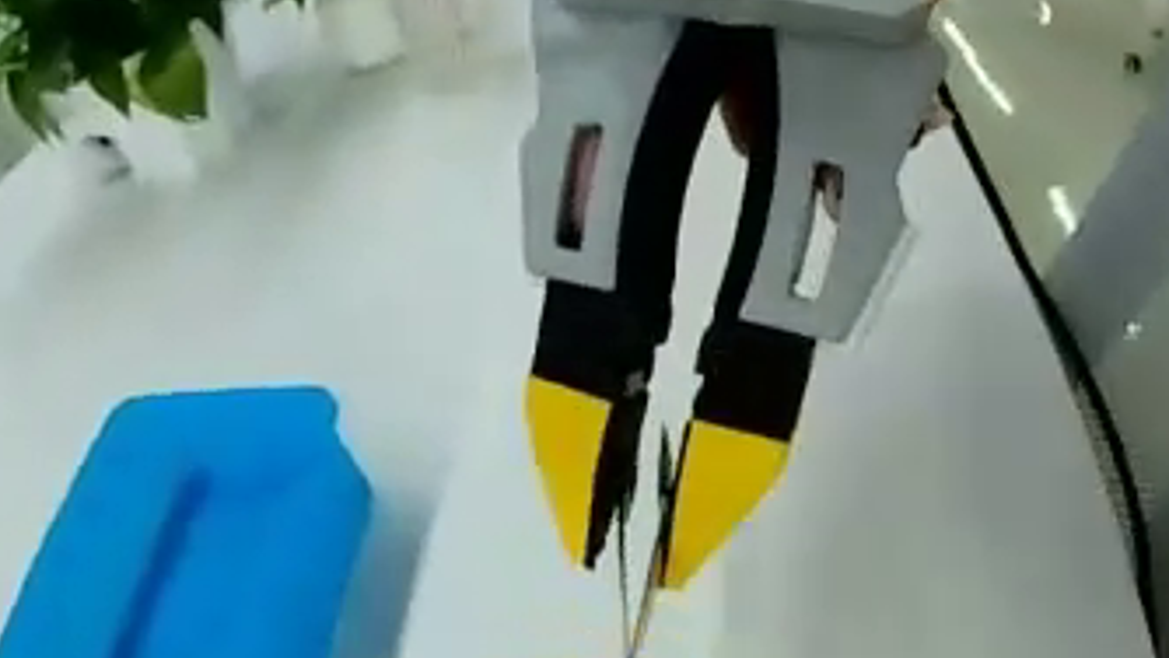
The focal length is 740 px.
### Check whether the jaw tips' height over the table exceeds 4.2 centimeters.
yes

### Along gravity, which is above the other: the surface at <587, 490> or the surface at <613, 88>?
the surface at <613, 88>

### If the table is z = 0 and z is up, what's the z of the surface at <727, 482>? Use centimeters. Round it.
around 9 centimeters

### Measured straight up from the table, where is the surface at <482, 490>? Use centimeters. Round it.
around 0 centimeters

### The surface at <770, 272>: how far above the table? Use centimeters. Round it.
around 13 centimeters

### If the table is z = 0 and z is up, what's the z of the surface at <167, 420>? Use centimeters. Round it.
around 4 centimeters

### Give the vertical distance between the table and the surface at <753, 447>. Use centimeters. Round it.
around 10 centimeters

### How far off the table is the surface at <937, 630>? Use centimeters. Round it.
around 0 centimeters

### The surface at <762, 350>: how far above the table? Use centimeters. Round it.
around 11 centimeters

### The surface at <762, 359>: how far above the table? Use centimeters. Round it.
around 11 centimeters

